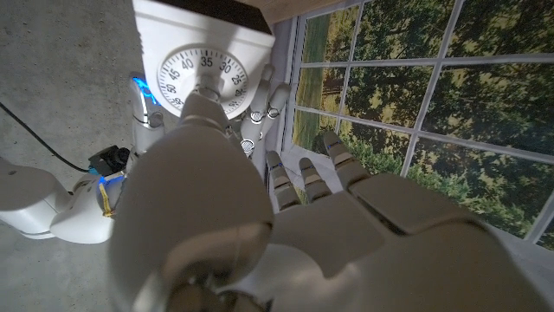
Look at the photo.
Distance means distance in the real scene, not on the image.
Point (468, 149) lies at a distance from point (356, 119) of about 22.9 cm.
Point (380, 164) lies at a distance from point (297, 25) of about 49.4 cm.
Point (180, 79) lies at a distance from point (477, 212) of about 51.5 cm.
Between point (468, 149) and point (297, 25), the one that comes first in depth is point (468, 149).
